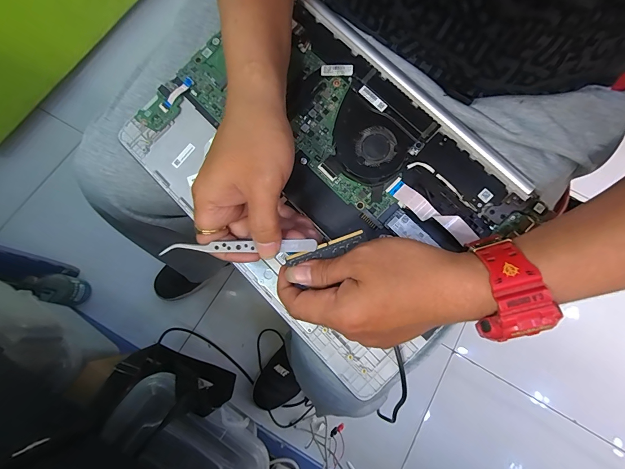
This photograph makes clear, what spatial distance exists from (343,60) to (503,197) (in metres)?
0.194

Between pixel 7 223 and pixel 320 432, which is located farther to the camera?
pixel 7 223

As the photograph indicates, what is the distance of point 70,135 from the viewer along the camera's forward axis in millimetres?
946

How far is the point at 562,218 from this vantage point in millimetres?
213

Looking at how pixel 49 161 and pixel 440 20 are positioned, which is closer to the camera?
pixel 440 20

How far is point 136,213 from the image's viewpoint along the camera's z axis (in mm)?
385

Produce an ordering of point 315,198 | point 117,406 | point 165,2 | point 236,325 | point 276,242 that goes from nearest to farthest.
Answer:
point 276,242 < point 315,198 < point 117,406 < point 236,325 < point 165,2

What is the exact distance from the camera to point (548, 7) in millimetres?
226

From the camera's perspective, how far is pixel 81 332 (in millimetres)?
609

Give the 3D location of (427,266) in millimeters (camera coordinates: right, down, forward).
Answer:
(75, 21, 211)

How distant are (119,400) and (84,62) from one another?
39.17 inches

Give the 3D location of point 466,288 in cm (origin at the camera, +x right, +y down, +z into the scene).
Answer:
(9.6, 3.4, 20.4)

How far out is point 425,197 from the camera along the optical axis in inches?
11.54

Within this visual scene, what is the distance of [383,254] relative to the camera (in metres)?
0.218

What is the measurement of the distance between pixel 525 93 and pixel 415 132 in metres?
0.101

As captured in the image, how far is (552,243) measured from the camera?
0.659ft

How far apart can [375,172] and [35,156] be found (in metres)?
1.046

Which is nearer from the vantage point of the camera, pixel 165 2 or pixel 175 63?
pixel 175 63

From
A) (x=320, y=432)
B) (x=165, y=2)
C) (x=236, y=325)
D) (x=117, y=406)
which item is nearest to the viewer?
(x=117, y=406)

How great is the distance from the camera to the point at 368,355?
0.286 meters

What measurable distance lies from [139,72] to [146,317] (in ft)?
2.208

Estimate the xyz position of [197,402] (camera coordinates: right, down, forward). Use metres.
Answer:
(-0.164, 0.239, 0.465)

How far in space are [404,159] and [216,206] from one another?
172 mm
